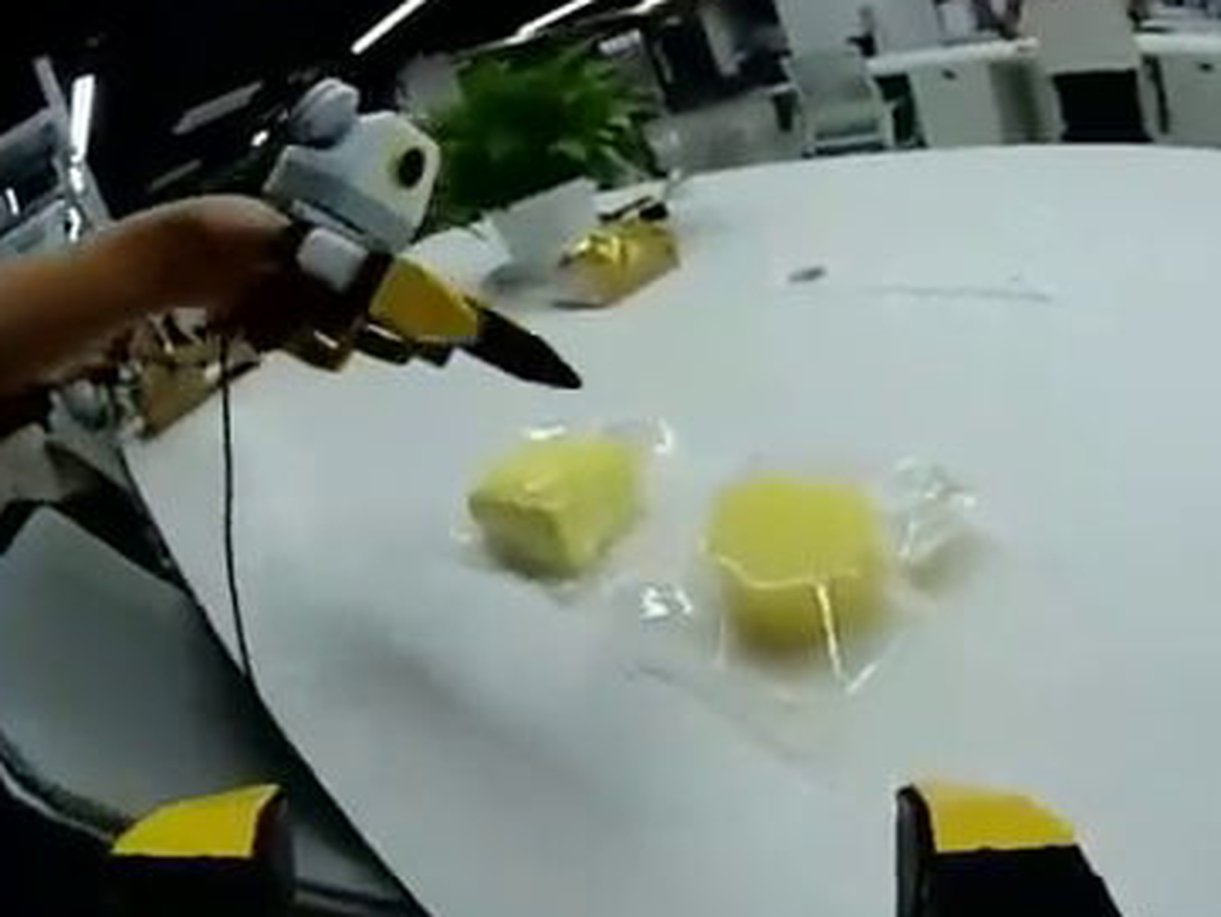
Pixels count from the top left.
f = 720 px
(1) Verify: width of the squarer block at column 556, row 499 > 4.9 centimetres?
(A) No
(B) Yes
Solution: B
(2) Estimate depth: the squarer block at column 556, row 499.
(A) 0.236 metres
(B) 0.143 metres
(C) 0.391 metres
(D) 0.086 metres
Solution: C
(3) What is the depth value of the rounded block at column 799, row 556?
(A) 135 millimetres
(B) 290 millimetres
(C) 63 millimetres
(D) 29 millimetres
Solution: B
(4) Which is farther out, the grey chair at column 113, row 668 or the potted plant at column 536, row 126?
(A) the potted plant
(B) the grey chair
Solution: A
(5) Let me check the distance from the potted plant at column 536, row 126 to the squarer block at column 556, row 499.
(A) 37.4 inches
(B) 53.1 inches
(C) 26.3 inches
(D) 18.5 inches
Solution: C
